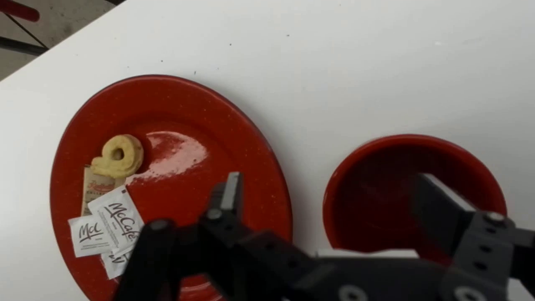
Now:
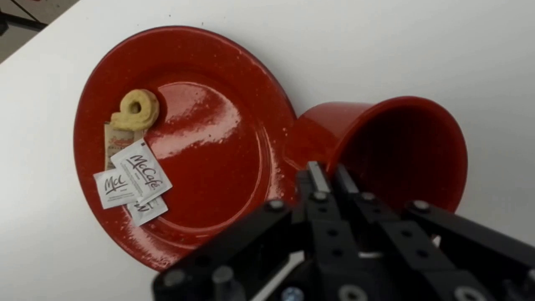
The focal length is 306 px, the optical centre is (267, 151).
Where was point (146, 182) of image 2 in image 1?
[123, 232]
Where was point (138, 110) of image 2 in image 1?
[121, 157]
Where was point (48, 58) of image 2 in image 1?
[33, 92]
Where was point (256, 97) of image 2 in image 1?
[244, 156]
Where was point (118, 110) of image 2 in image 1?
[99, 155]
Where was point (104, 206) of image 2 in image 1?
[77, 255]
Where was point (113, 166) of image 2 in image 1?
[90, 212]
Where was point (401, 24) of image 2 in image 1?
[403, 92]
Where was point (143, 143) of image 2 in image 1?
[124, 190]
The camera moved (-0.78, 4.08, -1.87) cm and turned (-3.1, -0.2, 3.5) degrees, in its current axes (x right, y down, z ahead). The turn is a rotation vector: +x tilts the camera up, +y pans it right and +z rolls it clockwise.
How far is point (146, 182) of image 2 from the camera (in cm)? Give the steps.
Match in image 1: (123, 232)
Lens distortion: small
With the camera's turn undone = (123, 232) rotated by (3.1, 0.2, -3.5) degrees = (131, 223)
Parallax in y = 223 - 182 = 41 px
Pixels from centre = 223 - 151 = 72 px
Depth = (focal length · move down - pixels from centre · move ahead) / parallax = (306 · 4.08 - 72 · (-1.87)) / 41 = (1248.48 - (-134.64)) / 41 = 1383.12 / 41 = 33.7 cm
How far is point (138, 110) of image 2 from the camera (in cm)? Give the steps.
Match in image 1: (121, 157)
Lens distortion: small
With the camera's turn undone = (121, 157) rotated by (3.1, 0.2, -3.5) degrees = (122, 149)
Parallax in y = 149 - 110 = 39 px
Pixels from centre = 149 - 151 = -2 px
Depth = (focal length · move down - pixels from centre · move ahead) / parallax = (306 · 4.08 - (-2) · (-1.87)) / 39 = (1248.48 - 3.74) / 39 = 1244.74 / 39 = 31.9 cm
